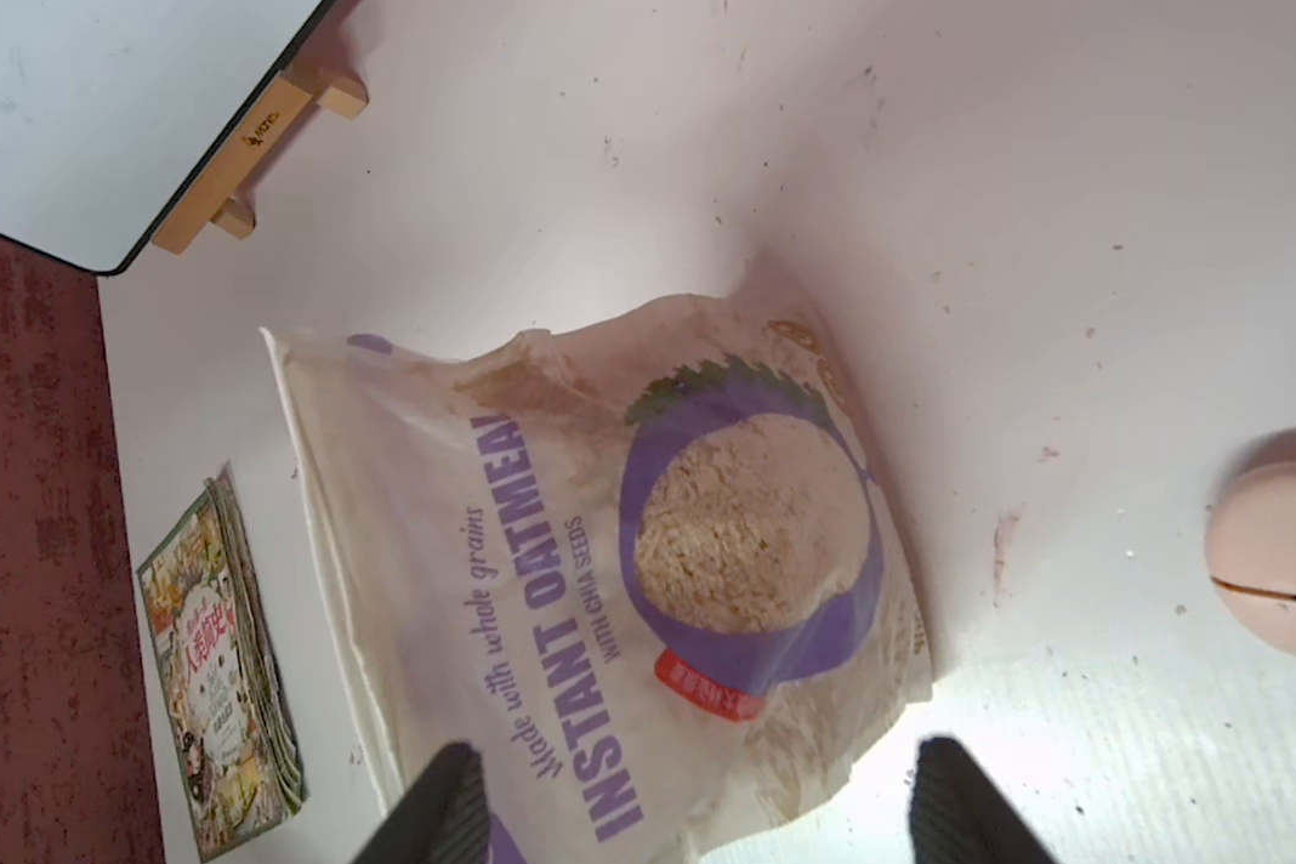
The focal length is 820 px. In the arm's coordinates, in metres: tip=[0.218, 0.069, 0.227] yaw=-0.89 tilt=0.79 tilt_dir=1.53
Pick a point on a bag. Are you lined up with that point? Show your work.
Bag: at (617, 578)
Where the gripper would land if lowered straight down: (1092, 506)
Offset right in the image ≈ -0.080 m
Offset up in the image ≈ -0.006 m
Image right, in the arm's axes = (cos(yaw), sin(yaw)) = (cos(-0.89), sin(-0.89)) = (0.629, -0.777)
Image up, in the arm's axes = (-sin(yaw), cos(yaw)) = (0.777, 0.629)
Move = offset right × image right + offset up × image up = -0.080 × (0.629, -0.777) + (-0.006) × (0.777, 0.629) = (-0.055, 0.058) m
Target = tip + move = (0.218, 0.069) + (-0.055, 0.058) = (0.163, 0.127) m
Length of the move = √((-0.055)² + 0.058²) = 0.080 m
Lined up (within 0.02 m)? 0.080 ≥ 0.02, so no
